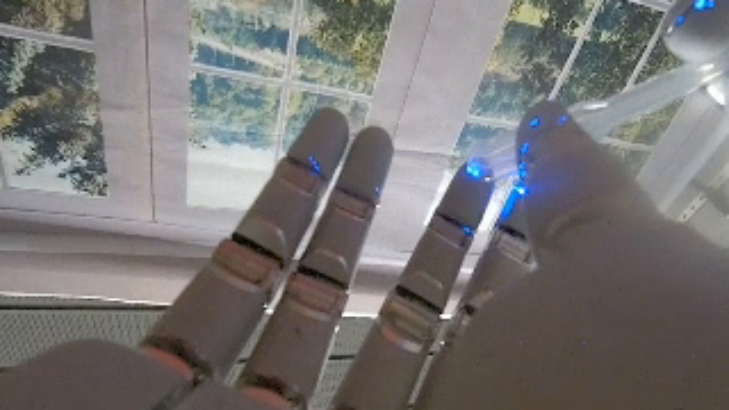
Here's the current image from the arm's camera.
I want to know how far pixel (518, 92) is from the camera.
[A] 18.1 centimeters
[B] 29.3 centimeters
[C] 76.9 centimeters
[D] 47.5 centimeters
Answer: [C] 76.9 centimeters
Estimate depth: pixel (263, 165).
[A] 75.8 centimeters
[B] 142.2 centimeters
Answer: [A] 75.8 centimeters
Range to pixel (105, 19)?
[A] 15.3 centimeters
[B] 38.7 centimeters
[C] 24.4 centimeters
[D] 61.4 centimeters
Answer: [D] 61.4 centimeters
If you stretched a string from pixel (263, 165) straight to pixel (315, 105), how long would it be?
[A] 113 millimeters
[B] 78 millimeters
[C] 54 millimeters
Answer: [A] 113 millimeters
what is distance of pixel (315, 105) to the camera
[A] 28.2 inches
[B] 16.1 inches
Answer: [A] 28.2 inches
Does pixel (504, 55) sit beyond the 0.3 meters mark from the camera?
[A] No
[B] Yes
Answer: [B] Yes
